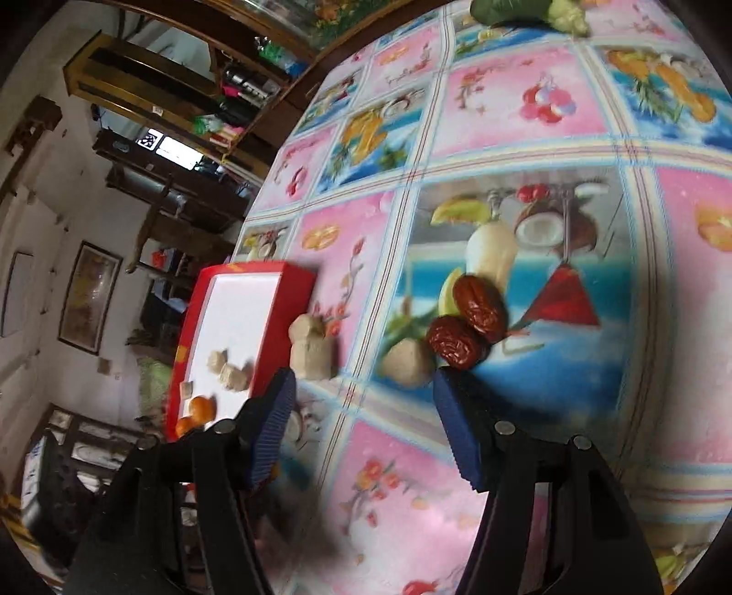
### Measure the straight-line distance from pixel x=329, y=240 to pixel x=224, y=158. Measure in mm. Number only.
2055

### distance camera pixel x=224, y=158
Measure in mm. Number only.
1713

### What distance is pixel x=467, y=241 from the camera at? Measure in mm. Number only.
135

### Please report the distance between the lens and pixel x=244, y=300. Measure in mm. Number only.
293

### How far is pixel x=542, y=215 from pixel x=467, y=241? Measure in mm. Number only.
42

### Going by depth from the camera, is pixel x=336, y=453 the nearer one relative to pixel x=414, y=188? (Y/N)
Y

